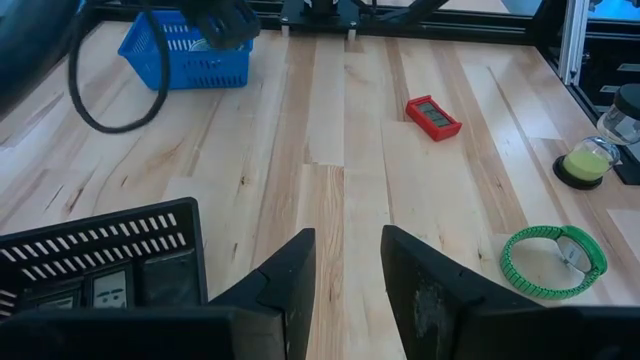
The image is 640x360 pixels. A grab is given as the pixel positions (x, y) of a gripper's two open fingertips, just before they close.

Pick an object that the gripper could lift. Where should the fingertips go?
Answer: [[502, 227], [589, 308]]

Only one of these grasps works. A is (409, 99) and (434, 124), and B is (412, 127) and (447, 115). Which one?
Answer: B

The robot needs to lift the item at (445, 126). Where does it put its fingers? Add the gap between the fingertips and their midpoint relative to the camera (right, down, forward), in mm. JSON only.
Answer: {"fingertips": [[398, 121], [457, 117]], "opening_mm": 76, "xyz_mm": [130, -78, 395]}

